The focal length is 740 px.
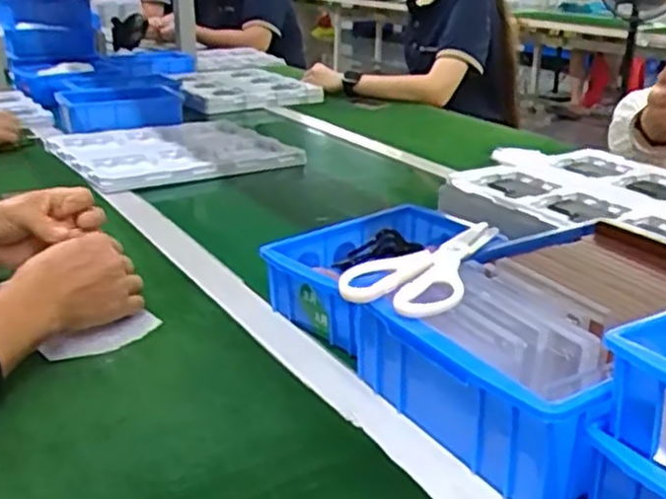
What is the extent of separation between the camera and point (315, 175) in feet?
4.061

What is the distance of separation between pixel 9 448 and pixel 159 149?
796 millimetres

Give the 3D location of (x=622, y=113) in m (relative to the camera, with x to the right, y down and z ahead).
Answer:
(0.483, -0.227, 1.217)

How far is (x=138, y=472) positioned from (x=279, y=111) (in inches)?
52.41

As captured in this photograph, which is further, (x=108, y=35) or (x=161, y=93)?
(x=108, y=35)

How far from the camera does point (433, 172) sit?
1197 mm

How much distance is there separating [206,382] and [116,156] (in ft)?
2.331

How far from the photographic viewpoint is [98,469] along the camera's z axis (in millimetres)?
474

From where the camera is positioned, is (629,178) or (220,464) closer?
(220,464)

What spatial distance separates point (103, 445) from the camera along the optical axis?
499 mm

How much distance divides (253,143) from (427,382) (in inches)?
33.44

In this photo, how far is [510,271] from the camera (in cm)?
57.2

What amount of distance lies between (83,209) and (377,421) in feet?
1.111

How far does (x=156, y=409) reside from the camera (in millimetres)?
542

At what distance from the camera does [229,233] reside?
1158mm

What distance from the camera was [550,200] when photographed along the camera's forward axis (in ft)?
2.815

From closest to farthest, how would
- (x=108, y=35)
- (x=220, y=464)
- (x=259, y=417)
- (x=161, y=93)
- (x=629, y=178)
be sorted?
(x=220, y=464) < (x=259, y=417) < (x=629, y=178) < (x=161, y=93) < (x=108, y=35)

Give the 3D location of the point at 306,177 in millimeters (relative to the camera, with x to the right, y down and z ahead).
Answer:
(-44, -120, 1233)

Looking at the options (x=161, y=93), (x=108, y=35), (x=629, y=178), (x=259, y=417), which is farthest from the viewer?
(x=108, y=35)

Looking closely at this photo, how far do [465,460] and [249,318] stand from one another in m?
0.293

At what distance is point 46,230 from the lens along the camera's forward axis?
2.188 feet

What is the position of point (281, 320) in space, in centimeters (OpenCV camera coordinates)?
(-4.6, 6.5, 67.6)
